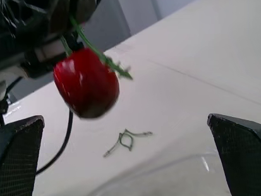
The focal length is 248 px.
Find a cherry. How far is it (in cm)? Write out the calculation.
Pixel: (85, 86)
Opposite edges: (66, 58), (108, 110)
Span in pixels = sqrt((108 - 66)^2 + (110 - 58)^2) = 67 px
Physical span ≈ 2.9 cm
Depth = focal length * physical span / span in pixels = 248 * 2.9 / 67 = 10.7 cm
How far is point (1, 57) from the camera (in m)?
0.128
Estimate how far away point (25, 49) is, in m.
0.131
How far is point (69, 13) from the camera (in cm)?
12.6
